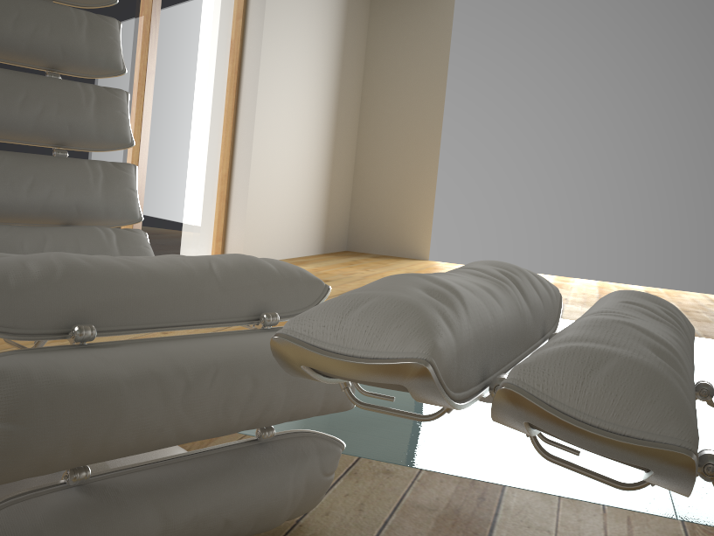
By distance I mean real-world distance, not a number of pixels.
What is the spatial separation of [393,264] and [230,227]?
1.53 m

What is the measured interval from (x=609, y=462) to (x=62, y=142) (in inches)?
50.1

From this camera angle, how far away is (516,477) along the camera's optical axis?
4.86 ft

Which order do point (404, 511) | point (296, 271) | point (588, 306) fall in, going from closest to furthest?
point (296, 271) < point (404, 511) < point (588, 306)

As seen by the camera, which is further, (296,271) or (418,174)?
(418,174)

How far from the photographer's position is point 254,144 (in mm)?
4731

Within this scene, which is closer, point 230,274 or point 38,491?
point 38,491

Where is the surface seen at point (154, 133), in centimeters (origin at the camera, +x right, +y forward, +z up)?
(-103, 393, 69)

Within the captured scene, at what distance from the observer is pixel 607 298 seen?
0.82 meters

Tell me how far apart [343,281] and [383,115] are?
2.63m

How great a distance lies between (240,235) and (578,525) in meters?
3.69

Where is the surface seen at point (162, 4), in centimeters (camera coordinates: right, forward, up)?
(-98, 384, 132)

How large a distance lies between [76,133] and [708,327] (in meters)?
3.45

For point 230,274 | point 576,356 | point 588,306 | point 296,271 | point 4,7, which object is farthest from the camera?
point 588,306

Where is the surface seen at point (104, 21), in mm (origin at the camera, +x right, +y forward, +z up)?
(-514, 1554, 501)

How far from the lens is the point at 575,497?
4.62 feet

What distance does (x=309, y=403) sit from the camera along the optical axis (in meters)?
1.05

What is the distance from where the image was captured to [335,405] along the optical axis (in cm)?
111

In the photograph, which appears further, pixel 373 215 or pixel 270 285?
pixel 373 215

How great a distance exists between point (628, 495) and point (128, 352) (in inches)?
39.1

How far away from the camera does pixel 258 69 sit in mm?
4664

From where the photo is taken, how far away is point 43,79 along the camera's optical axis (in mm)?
1430

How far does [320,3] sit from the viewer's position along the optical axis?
5475mm
